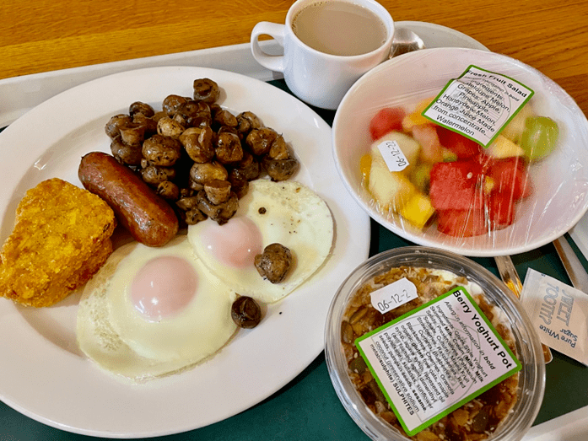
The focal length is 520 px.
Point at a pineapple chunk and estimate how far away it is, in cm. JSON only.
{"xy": [389, 186], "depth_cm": 31.7}
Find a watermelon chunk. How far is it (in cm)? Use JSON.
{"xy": [456, 185], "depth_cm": 31.1}
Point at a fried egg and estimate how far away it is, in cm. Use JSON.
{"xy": [153, 311], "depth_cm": 31.5}
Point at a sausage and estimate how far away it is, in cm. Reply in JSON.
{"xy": [129, 199], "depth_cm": 32.5}
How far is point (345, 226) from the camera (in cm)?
33.7
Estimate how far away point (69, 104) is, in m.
0.365
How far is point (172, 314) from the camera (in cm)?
31.6
